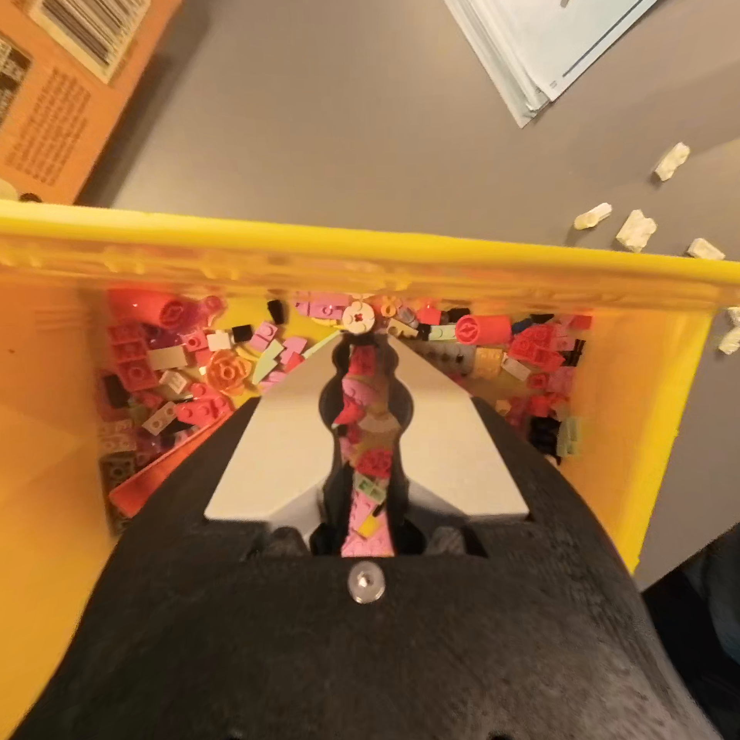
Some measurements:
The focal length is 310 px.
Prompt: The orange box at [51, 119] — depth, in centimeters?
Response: 10.9 centimeters

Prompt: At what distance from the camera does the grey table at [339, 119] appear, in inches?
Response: 5.6 inches

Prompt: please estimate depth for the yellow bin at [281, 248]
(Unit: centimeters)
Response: 6.0 centimeters

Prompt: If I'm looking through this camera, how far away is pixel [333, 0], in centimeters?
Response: 13.2 centimeters

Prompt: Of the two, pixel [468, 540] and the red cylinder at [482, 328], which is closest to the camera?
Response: Pixel [468, 540]

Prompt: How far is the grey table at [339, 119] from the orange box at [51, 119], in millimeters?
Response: 108 millimeters

